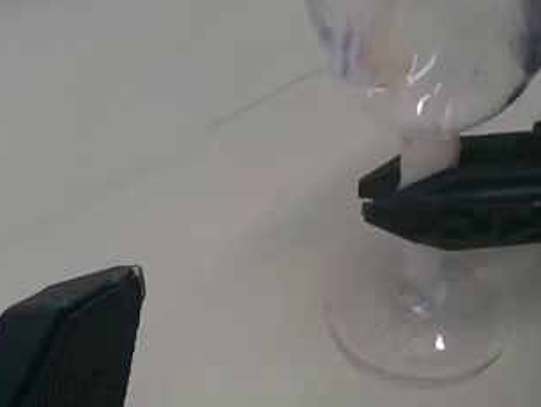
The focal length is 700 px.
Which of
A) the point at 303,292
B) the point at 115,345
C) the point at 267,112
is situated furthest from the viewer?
the point at 267,112

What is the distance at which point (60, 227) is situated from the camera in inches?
12.25

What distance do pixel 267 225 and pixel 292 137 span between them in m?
0.068

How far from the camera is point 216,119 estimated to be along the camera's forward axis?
369 mm

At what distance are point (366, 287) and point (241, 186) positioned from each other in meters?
0.086

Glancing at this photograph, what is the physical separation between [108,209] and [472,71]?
195mm

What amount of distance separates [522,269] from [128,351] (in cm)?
20.0

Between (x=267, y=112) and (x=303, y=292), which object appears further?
(x=267, y=112)

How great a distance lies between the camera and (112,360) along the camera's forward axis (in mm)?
92

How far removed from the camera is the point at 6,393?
67mm

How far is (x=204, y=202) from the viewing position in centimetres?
31.4

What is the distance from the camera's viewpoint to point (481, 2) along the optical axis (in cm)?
15.9

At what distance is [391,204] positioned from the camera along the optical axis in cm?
20.3

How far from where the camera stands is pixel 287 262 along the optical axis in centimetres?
27.9

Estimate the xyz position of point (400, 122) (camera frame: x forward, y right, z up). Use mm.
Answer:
(181, 34, 21)

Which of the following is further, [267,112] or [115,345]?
[267,112]

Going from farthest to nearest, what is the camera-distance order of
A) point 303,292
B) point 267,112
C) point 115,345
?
point 267,112 > point 303,292 > point 115,345

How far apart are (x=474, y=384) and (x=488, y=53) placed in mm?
114

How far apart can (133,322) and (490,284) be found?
187 millimetres

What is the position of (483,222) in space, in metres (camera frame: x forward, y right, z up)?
(0.200, 0.063, -0.005)

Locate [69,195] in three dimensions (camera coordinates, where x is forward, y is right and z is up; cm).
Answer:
(32.8, -9.1, 0.4)

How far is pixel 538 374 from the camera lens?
0.738 feet
